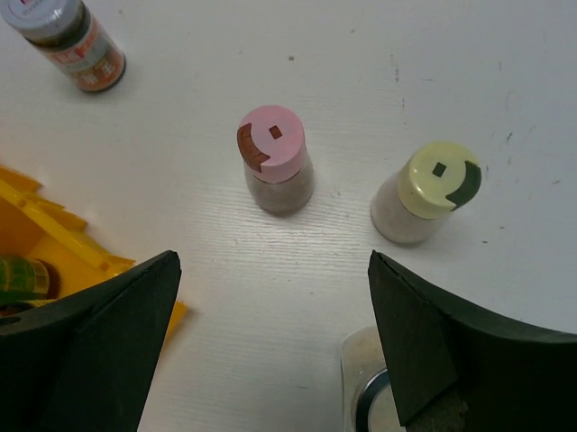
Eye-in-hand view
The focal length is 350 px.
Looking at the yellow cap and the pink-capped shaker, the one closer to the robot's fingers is the pink-capped shaker.
